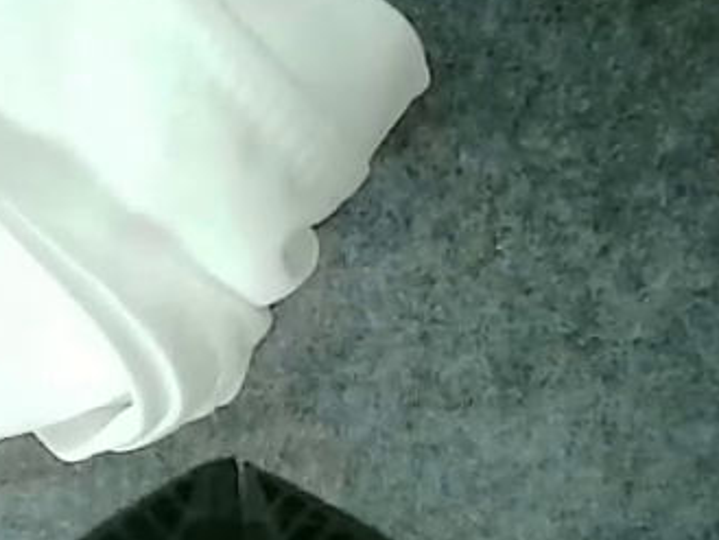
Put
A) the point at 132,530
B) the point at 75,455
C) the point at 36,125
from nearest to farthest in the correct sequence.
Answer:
the point at 132,530 → the point at 36,125 → the point at 75,455

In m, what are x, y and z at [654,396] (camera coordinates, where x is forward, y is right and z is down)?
(0.209, 0.061, 0.027)

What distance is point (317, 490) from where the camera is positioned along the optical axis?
209 mm

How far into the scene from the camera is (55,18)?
150mm

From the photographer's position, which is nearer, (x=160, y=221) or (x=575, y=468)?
(x=160, y=221)

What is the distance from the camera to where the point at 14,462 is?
20.6cm

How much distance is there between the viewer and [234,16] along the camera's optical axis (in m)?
0.15

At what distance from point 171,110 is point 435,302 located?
0.07 m

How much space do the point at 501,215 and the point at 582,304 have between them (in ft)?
0.08

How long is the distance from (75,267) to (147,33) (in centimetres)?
3.7

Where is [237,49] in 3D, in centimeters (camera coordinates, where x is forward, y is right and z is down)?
(15.2, -1.9, -3.4)

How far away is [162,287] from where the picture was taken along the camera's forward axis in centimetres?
15.6

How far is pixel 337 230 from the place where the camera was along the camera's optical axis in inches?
7.72

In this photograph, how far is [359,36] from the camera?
0.514ft

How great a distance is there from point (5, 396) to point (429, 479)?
9.1cm

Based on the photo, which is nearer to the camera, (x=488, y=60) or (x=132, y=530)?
(x=132, y=530)

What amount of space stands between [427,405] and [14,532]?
3.74 inches

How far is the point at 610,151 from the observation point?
195 millimetres

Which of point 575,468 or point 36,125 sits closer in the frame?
point 36,125

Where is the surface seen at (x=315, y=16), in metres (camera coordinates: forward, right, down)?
(0.156, -0.007, -0.039)

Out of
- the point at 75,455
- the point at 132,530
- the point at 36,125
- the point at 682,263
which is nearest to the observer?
the point at 132,530

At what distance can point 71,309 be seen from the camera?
14.9cm

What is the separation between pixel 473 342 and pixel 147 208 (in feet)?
0.26
